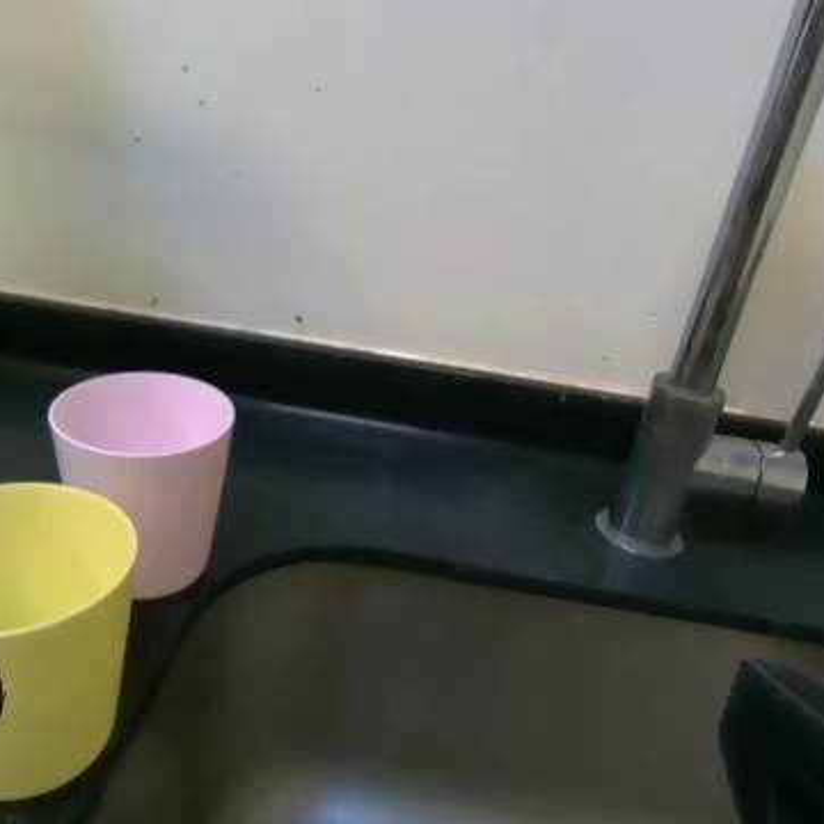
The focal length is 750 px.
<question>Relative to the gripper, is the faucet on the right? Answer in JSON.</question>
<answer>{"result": true}</answer>
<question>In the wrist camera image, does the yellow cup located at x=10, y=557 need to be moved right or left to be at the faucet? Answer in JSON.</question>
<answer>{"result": "right"}</answer>
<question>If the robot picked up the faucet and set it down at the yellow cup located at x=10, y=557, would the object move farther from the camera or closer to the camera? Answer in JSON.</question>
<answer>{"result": "closer"}</answer>
